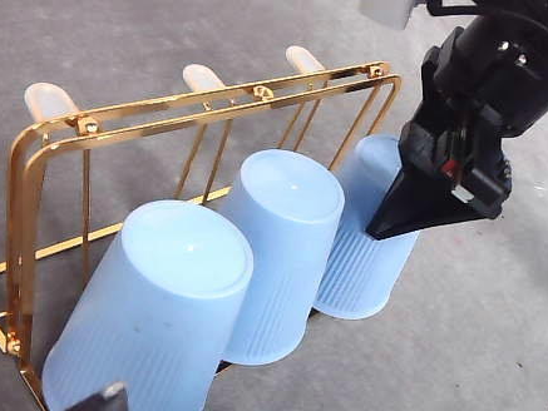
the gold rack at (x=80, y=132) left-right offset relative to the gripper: Left 100 mm
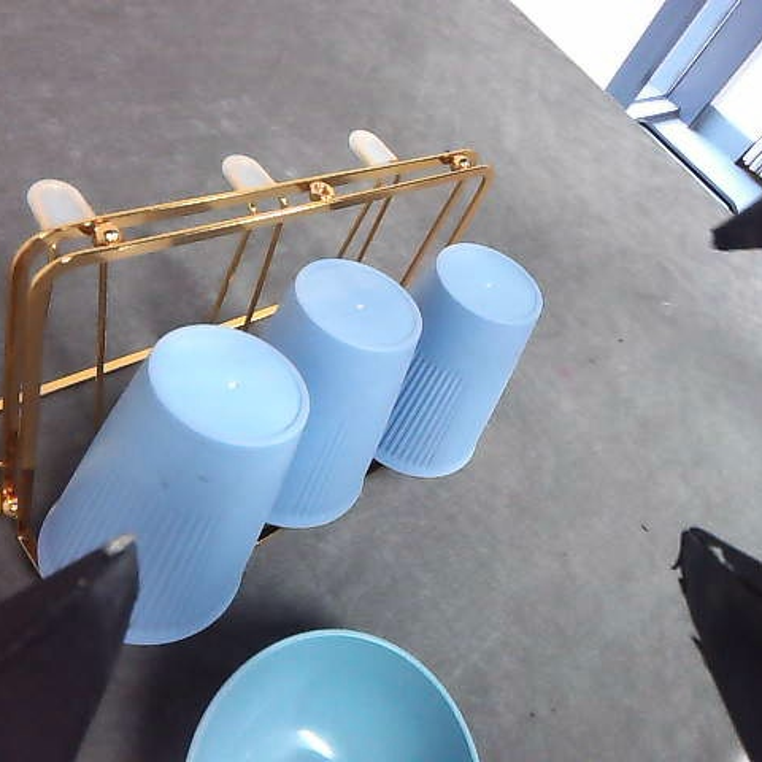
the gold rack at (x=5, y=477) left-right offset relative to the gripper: Left 172 mm
